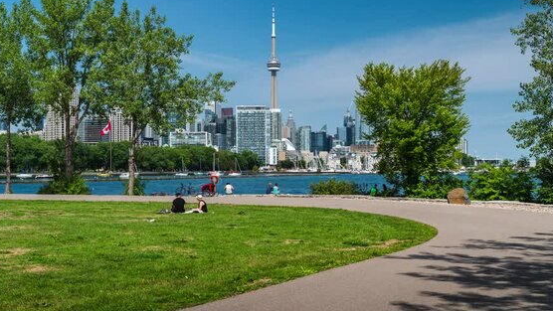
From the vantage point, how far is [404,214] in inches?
944

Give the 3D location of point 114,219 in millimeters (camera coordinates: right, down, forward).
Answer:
(-5774, 2273, 21092)

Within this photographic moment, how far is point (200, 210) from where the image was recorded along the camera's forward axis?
957 inches

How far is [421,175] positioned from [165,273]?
2735 cm

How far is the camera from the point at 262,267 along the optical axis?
1090 centimetres

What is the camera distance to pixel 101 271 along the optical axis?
406 inches

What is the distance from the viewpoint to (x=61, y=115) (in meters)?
41.3

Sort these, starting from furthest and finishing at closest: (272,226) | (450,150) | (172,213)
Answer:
(450,150) → (172,213) → (272,226)

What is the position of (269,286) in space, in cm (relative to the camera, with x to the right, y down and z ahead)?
(-12, 204, 922)

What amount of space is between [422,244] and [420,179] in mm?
22179

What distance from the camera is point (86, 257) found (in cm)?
1180

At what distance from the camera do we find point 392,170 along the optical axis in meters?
36.6

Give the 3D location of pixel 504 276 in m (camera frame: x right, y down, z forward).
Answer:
(3.84, 2.04, 10.00)

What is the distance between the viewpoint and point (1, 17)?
138 feet

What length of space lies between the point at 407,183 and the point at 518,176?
22.7 ft

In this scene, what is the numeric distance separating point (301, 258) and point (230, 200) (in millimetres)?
22951

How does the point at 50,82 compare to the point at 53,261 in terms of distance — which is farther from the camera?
the point at 50,82

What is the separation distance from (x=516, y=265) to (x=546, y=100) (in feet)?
66.3

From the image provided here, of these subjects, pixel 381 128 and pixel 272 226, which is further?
pixel 381 128

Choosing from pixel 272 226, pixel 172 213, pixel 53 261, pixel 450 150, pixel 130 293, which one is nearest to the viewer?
pixel 130 293

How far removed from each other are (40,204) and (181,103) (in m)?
12.3

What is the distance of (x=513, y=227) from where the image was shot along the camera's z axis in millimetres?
18483
